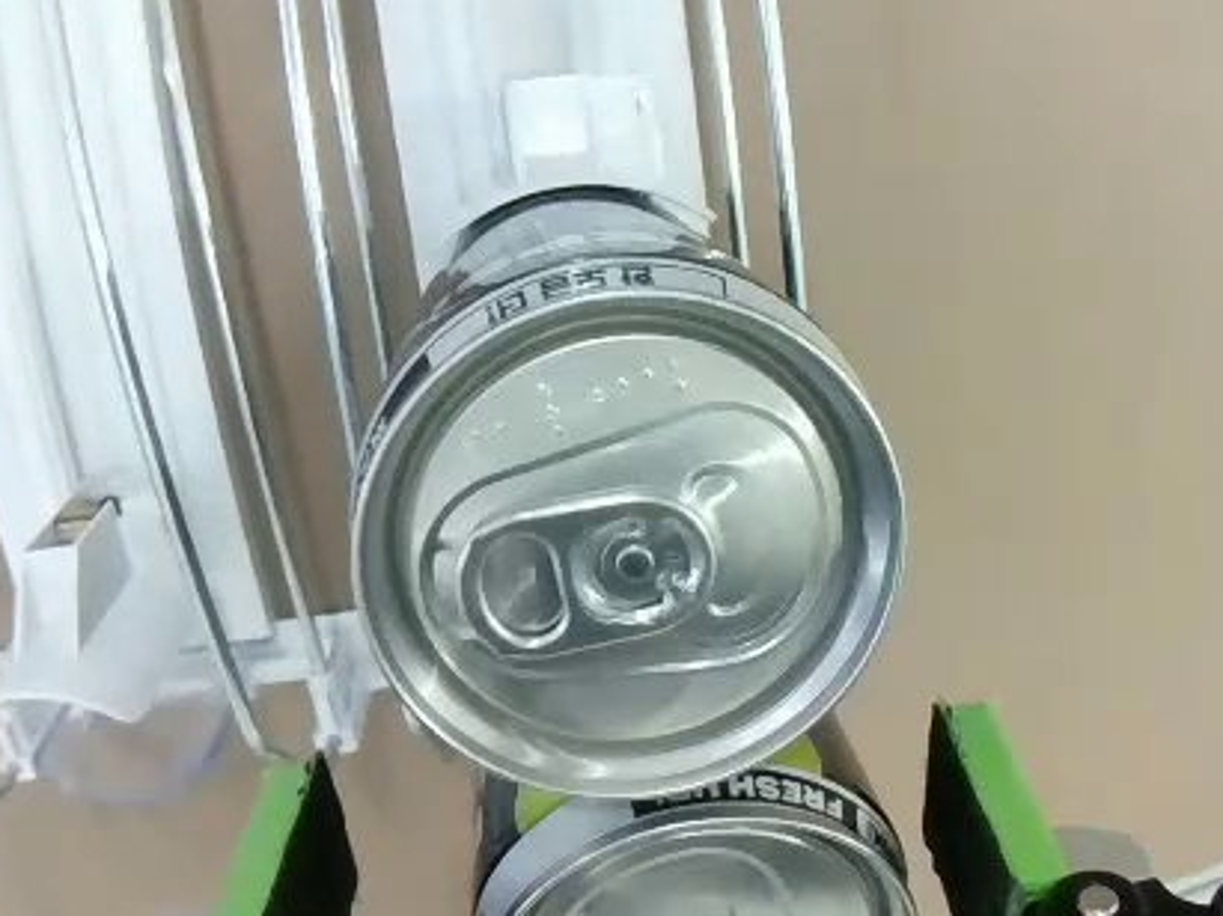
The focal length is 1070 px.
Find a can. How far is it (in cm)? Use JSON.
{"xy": [626, 483], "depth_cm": 10.2}
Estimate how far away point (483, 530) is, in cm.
10.1
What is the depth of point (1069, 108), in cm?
23.7
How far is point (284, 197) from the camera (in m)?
0.227
